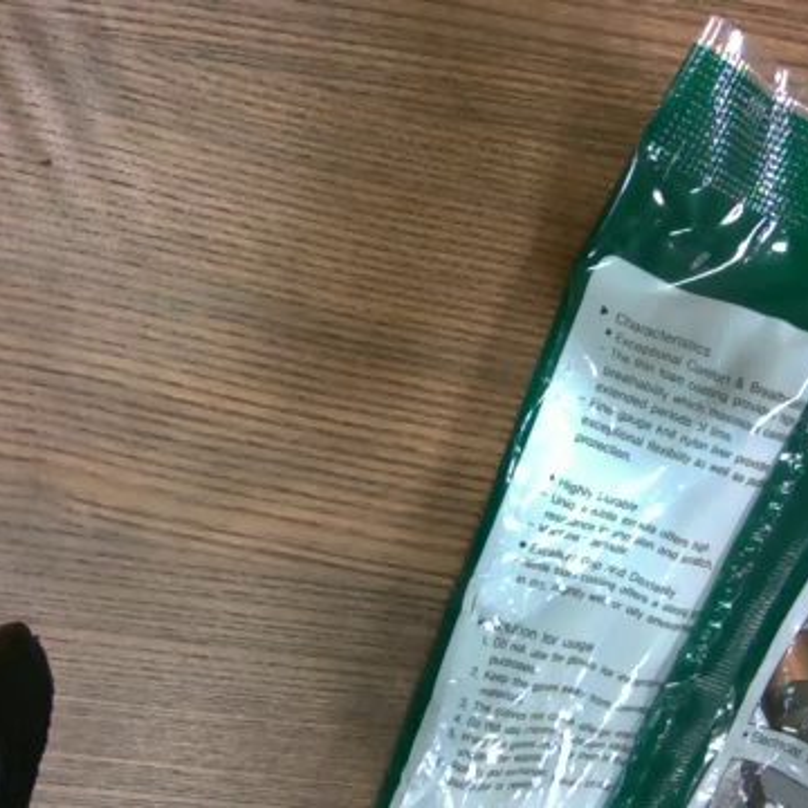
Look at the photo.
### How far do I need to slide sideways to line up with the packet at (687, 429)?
0.047 metres right

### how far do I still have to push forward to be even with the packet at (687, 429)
approx. 0.061 metres

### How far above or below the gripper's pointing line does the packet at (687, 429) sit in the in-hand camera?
0.002 metres up

